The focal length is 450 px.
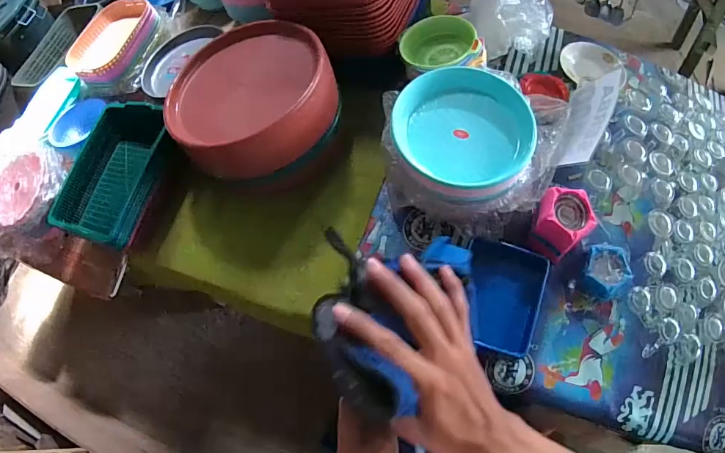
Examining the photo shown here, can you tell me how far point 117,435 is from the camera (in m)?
1.42

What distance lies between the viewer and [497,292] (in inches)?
37.56

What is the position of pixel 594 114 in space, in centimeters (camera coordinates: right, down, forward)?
(56.4, -29.3, 98.8)

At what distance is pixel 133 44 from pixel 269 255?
86.8cm

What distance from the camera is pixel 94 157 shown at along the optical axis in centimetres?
116.2

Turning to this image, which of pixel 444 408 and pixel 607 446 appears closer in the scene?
pixel 444 408

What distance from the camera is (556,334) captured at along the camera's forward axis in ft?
3.00

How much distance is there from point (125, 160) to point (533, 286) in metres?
1.12

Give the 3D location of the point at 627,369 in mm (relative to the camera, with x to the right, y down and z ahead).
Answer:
(605, 302, 864)

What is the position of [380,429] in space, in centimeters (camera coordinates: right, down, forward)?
(1.6, 18.2, 37.9)

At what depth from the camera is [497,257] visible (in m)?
0.97

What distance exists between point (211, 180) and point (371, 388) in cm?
101.6

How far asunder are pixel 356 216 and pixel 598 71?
0.88 metres

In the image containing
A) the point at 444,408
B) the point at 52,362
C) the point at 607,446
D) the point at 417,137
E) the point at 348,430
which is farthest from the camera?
the point at 52,362

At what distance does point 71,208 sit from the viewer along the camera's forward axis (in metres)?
1.09

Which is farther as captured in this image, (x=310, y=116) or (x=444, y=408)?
(x=310, y=116)

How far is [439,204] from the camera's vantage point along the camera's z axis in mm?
920

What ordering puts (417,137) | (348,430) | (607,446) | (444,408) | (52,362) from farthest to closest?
1. (52,362)
2. (607,446)
3. (417,137)
4. (348,430)
5. (444,408)

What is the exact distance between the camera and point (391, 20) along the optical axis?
1.05 meters

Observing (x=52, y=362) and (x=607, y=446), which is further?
(x=52, y=362)

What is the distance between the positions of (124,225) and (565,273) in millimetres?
1040

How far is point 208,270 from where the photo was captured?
1074 mm

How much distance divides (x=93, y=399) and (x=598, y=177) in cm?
199.7
